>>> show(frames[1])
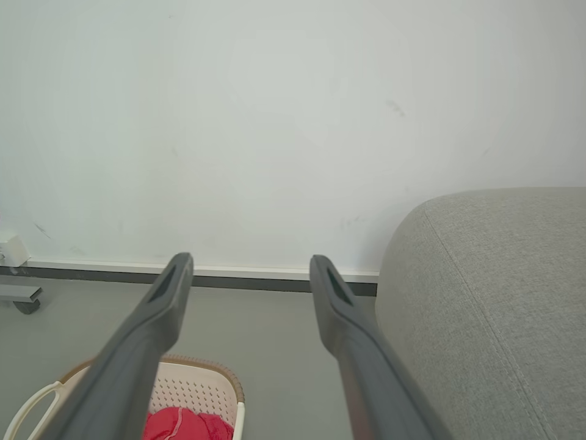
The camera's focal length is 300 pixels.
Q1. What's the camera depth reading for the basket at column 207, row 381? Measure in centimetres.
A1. About 43.5cm.

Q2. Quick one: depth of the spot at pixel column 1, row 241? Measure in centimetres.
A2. About 73.5cm.

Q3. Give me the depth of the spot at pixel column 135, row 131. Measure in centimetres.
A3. About 60.3cm.

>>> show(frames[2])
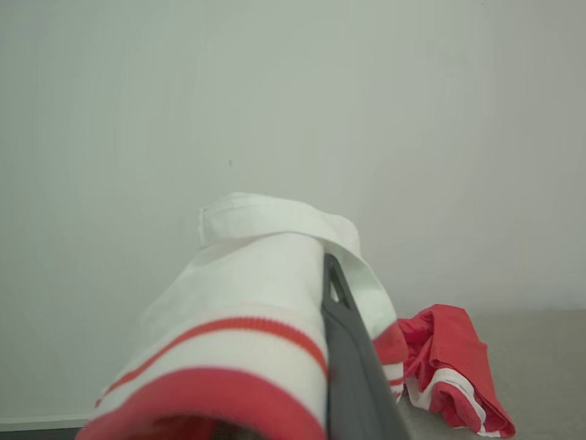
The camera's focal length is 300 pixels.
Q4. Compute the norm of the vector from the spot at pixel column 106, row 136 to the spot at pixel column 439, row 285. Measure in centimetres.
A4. About 74.9cm.

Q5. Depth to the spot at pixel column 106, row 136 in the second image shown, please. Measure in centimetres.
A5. About 52.1cm.

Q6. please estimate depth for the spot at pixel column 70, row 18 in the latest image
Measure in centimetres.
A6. About 47.7cm.

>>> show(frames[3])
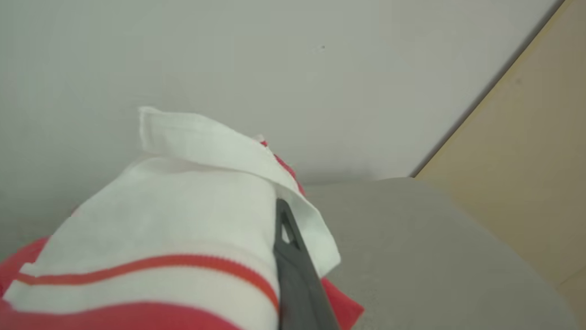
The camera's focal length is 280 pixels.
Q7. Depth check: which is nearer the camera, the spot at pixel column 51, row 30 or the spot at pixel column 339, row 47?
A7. The spot at pixel column 51, row 30.

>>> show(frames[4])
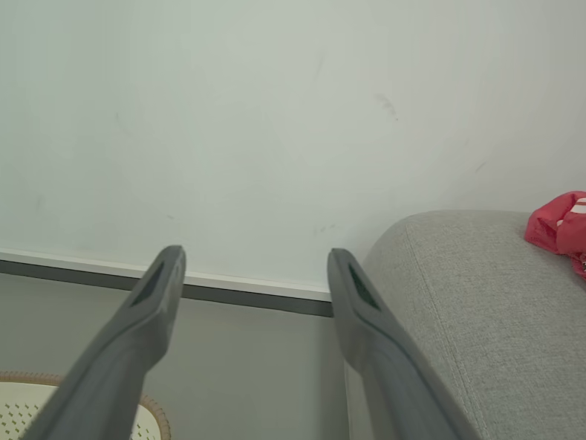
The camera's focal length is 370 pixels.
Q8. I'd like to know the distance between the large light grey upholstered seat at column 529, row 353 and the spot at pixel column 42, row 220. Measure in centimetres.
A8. About 82.5cm.

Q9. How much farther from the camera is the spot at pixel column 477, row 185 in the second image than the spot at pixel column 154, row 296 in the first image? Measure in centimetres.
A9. 56.8cm.

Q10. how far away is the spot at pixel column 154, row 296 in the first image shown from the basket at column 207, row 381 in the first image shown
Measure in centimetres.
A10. About 43.3cm.

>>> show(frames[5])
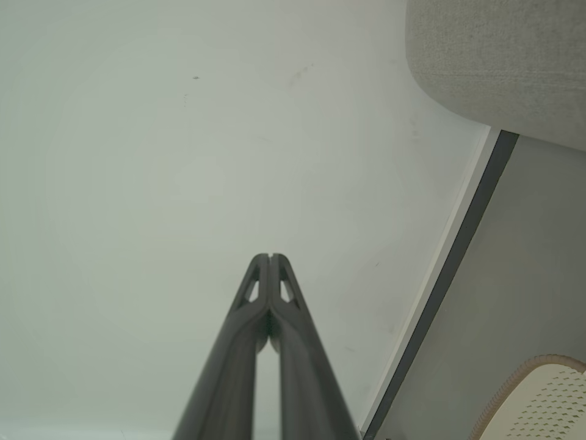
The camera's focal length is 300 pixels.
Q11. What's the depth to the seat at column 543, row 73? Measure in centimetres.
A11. About 19.8cm.

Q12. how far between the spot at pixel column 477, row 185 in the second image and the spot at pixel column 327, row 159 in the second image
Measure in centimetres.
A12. About 35.9cm.

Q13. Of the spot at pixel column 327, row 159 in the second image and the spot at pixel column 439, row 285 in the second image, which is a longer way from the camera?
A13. The spot at pixel column 439, row 285 in the second image.

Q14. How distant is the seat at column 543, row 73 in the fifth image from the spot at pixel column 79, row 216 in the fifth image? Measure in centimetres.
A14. About 68.9cm.

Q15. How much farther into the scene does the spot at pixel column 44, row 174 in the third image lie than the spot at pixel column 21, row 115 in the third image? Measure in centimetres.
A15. About 4.8cm.

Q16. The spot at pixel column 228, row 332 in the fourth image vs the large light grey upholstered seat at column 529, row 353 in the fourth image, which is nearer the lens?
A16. The large light grey upholstered seat at column 529, row 353 in the fourth image.

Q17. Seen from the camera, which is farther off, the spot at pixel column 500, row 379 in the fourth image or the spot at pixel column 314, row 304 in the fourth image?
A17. The spot at pixel column 314, row 304 in the fourth image.

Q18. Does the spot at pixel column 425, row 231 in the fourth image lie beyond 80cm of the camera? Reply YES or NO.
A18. NO.

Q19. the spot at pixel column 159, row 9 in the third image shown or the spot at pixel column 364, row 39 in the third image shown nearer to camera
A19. The spot at pixel column 159, row 9 in the third image shown.

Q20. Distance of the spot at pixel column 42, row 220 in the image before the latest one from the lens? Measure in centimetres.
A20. About 70.5cm.

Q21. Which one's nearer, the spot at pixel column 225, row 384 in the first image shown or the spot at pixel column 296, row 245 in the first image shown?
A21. The spot at pixel column 225, row 384 in the first image shown.

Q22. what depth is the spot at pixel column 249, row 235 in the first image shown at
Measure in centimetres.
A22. About 70.8cm.

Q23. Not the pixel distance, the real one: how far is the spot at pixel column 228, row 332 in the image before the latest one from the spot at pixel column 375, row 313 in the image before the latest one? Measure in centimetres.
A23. About 66.7cm.

